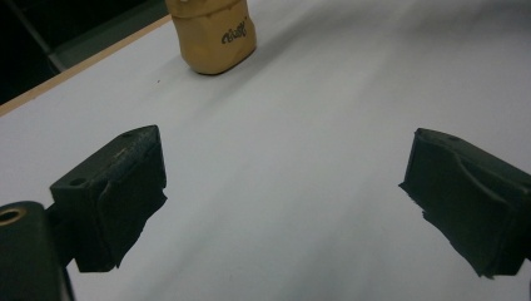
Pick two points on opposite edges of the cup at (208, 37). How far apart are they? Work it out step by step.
Real span ~ 8.1 cm
Opposite edges: (178, 37), (256, 37)
Span in pixels = 256 - 178 = 78 px
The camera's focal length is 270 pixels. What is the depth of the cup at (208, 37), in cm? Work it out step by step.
Distance = focal length * real span / span in pixels = 270 * 8.1 / 78 = 28.0 cm
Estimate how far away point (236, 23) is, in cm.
26.4
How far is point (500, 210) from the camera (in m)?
0.06
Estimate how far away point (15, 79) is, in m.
1.26
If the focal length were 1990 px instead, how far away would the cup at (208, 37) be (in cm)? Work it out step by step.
Distance = focal length * real span / span in pixels = 1990 * 8.1 / 78 = 206.7 cm
